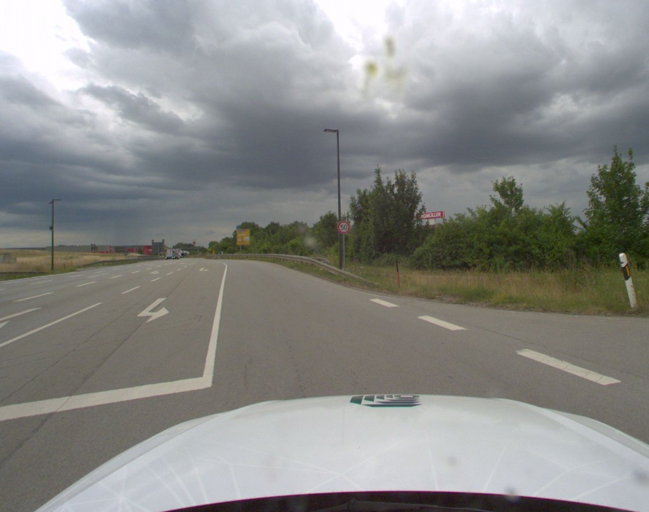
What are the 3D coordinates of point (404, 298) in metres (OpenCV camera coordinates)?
(2.10, 1.08, 10.68)

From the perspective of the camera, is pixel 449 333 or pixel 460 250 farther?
pixel 460 250

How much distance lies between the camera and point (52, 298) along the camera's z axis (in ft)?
55.4

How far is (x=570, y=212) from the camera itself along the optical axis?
17712 millimetres

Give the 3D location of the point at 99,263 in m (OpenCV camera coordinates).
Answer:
(-29.70, 0.84, 62.09)

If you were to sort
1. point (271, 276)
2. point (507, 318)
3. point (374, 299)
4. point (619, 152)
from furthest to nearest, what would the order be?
point (271, 276), point (619, 152), point (374, 299), point (507, 318)

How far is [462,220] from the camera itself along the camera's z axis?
19535 millimetres

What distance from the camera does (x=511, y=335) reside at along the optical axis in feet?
19.8

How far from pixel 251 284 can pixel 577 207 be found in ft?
47.1

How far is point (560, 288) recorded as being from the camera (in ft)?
30.9

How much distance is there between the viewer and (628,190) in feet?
52.9

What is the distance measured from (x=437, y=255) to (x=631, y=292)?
13.2 metres

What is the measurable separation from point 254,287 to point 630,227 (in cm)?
1518

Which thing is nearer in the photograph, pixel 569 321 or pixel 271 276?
pixel 569 321

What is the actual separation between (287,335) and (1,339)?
5.66 metres

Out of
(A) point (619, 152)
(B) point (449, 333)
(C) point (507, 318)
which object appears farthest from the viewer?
(A) point (619, 152)

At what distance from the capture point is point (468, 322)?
7382 millimetres

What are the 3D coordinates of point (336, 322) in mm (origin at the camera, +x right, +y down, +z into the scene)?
(290, 1246, 8167)

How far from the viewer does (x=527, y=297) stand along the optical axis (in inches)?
374

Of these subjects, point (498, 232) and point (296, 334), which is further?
point (498, 232)

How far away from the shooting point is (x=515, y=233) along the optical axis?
18.1 meters

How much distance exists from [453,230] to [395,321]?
12904 millimetres

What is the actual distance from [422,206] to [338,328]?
19.5 meters
